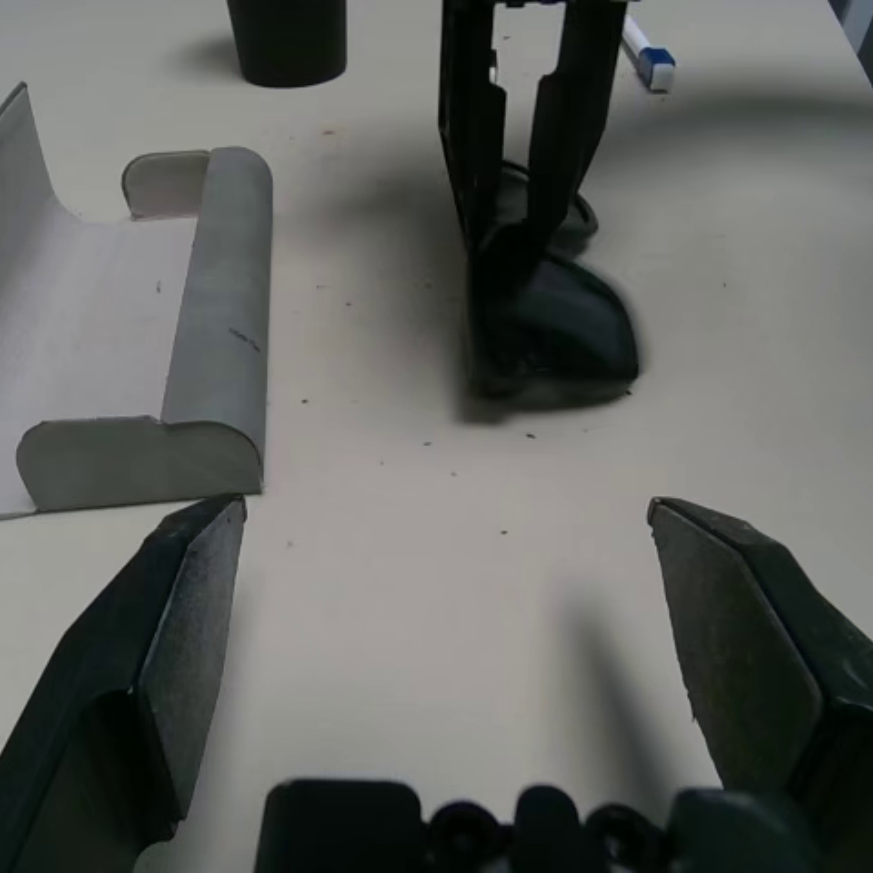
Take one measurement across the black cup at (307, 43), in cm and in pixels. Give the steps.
Physical size ≈ 5.8 cm
Endpoints: (237, 43), (346, 43)
Size in pixels = 346 - 237 = 109 px
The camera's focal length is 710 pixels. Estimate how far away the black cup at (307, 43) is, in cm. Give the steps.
Depth = focal length * physical size / size in pixels = 710 * 5.8 / 109 = 37.8 cm
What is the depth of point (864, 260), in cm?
23.6
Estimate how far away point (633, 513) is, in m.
0.165
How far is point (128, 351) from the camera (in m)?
0.218
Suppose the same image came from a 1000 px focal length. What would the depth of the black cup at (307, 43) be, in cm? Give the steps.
Depth = focal length * physical size / size in pixels = 1000 * 5.8 / 109 = 53.2 cm
